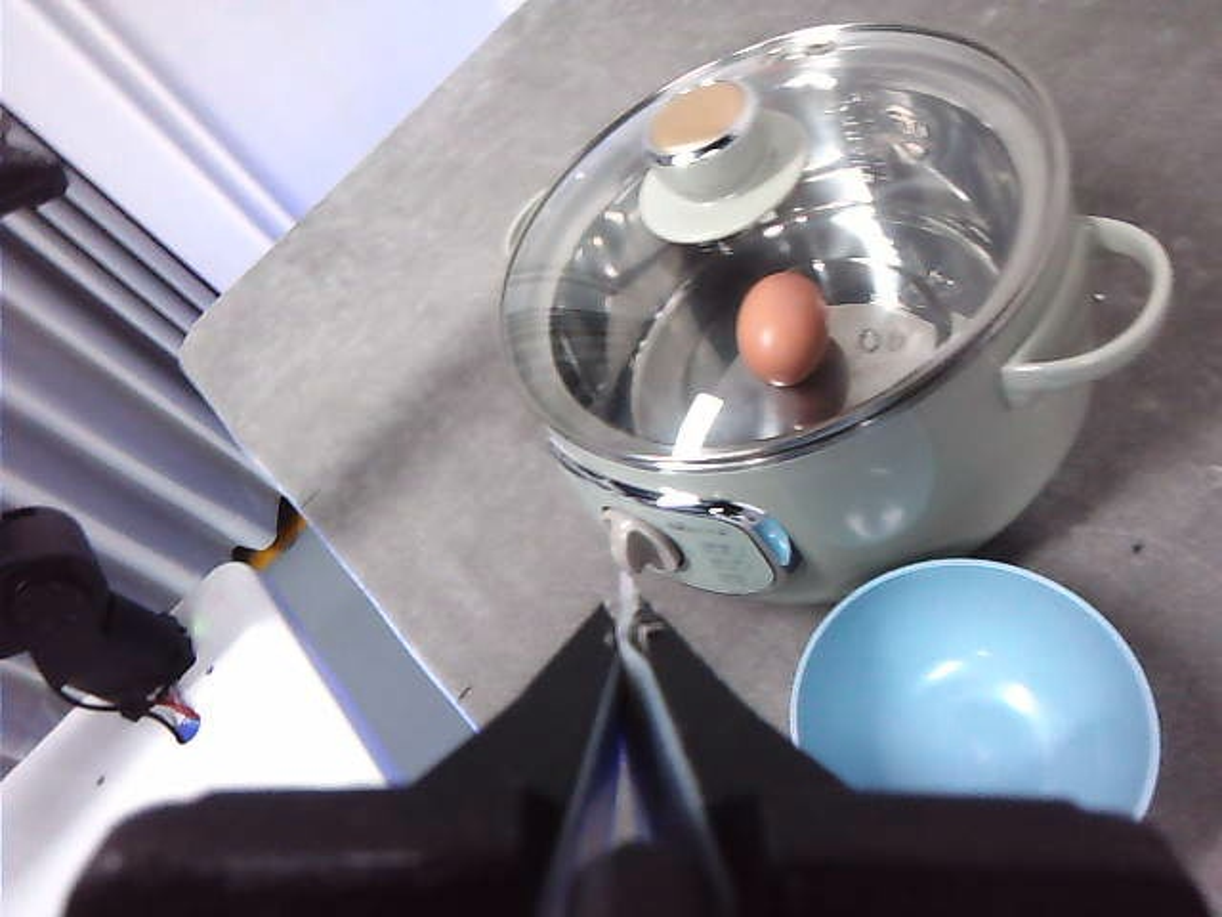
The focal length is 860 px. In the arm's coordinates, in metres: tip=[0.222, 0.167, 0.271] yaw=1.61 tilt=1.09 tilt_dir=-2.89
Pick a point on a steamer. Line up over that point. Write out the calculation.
Steamer: pixel (898, 480)
Where the gripper would land: below the image
Gap right in the image ≈ 0.045 m
Gap up in the image ≈ 0.124 m
Image right, in the arm's axes = (cos(yaw), sin(yaw)) = (cos(1.61), sin(1.61)) = (-0.039, 0.999)
Image up, in the arm's axes = (-sin(yaw), cos(yaw)) = (-0.999, -0.039)
Move = gap right * image right + gap up * image up = 0.045 * (-0.039, 0.999) + 0.124 * (-0.999, -0.039) = (-0.126, 0.040) m
Target = tip + move = (0.222, 0.167) + (-0.126, 0.040) = (0.096, 0.207) m
Length of the move = sqrt((-0.126)^2 + 0.040^2) = 0.132 m
Lined up already (within 0.02 m)? 0.132 >= 0.02, so no
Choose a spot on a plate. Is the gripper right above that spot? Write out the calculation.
Plate: pixel (974, 692)
Where the gripper would land: below the image
Gap right in the image ≈ 0.054 m
Gap up in the image ≈ 0.080 m
Image right, in the arm's axes = (cos(yaw), sin(yaw)) = (cos(1.61), sin(1.61)) = (-0.039, 0.999)
Image up, in the arm's axes = (-sin(yaw), cos(yaw)) = (-0.999, -0.039)
Move = gap right * image right + gap up * image up = 0.054 * (-0.039, 0.999) + 0.080 * (-0.999, -0.039) = (-0.082, 0.051) m
Target = tip + move = (0.222, 0.167) + (-0.082, 0.051) = (0.140, 0.218) m
Length of the move = sqrt((-0.082)^2 + 0.051^2) = 0.097 m
Lined up (within 0.02 m)? 0.097 >= 0.02, so no
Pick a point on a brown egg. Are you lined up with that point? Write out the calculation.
Brown egg: pixel (781, 329)
Where the gripper would land: below the image
Gap right in the image ≈ 0.012 m
Gap up in the image ≈ 0.221 m
Image right, in the arm's axes = (cos(yaw), sin(yaw)) = (cos(1.61), sin(1.61)) = (-0.039, 0.999)
Image up, in the arm's axes = (-sin(yaw), cos(yaw)) = (-0.999, -0.039)
Move = gap right * image right + gap up * image up = 0.012 * (-0.039, 0.999) + 0.221 * (-0.999, -0.039) = (-0.221, 0.003) m
Target = tip + move = (0.222, 0.167) + (-0.221, 0.003) = (0.001, 0.170) m
Length of the move = sqrt((-0.221)^2 + 0.003^2) = 0.221 m
Lined up (within 0.02 m)? 0.221 >= 0.02, so no
